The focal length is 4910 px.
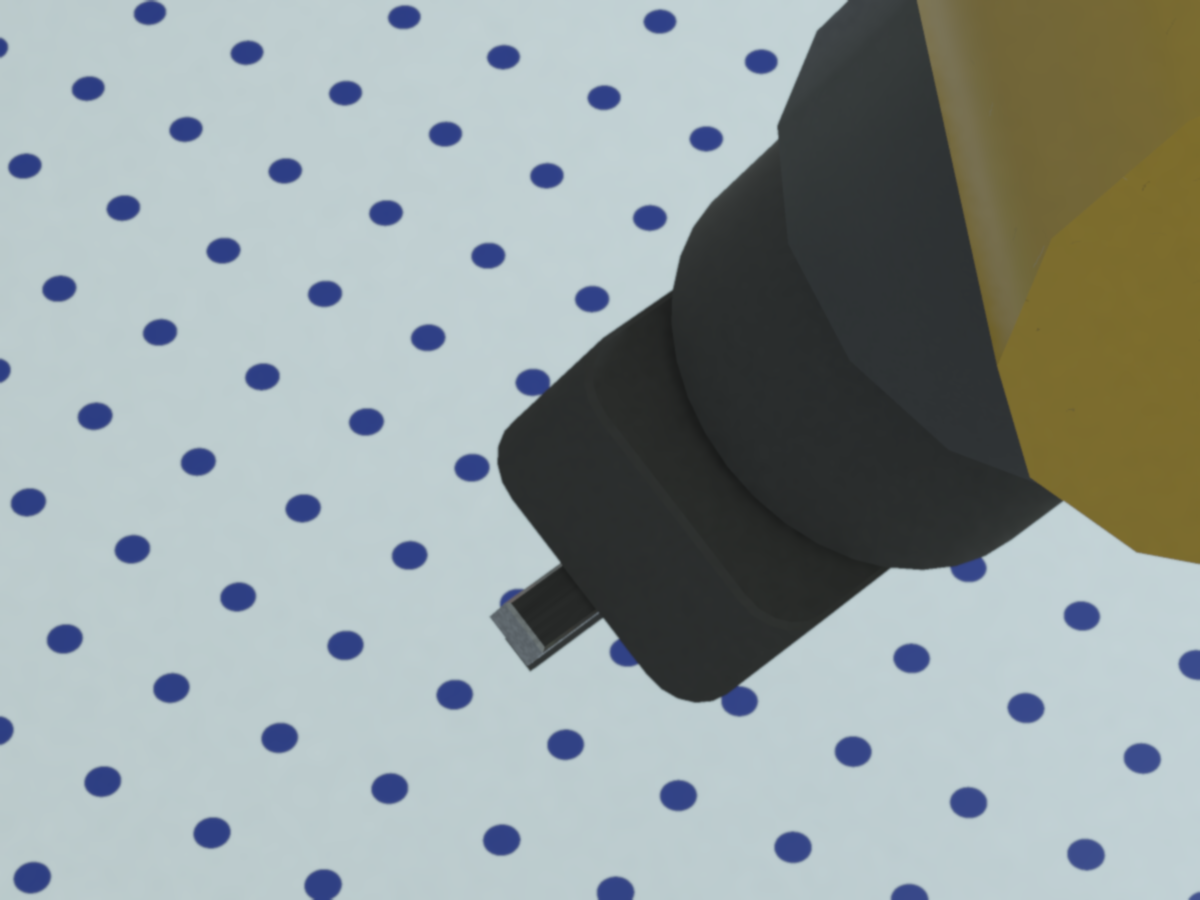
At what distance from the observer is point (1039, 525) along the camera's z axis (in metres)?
2.247

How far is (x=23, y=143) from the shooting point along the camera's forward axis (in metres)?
2.403

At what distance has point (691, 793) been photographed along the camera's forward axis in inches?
85.13

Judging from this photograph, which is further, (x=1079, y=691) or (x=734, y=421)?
(x=1079, y=691)

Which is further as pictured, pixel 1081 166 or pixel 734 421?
pixel 734 421

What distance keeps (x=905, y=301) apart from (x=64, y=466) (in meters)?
1.693

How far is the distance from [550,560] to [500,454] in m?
1.557

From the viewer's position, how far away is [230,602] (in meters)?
2.231

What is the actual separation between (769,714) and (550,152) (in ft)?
1.139

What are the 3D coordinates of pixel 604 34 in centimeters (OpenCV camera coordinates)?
(0.2, -20.6, 243.7)

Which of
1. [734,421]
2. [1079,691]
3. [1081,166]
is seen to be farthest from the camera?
[1079,691]

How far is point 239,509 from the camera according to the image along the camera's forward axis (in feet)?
7.426

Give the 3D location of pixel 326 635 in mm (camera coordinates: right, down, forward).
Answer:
(-124, 84, 2219)

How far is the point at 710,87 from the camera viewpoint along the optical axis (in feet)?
7.919

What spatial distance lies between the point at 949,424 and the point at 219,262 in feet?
5.732

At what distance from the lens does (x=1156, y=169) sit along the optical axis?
532 mm

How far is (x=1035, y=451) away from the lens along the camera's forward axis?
570 millimetres

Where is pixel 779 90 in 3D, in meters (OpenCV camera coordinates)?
(0.088, -0.177, 2.411)

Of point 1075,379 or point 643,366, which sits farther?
point 643,366

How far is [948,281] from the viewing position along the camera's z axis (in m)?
0.606

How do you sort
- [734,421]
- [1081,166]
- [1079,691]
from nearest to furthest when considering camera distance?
1. [1081,166]
2. [734,421]
3. [1079,691]

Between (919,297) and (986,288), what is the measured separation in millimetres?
50
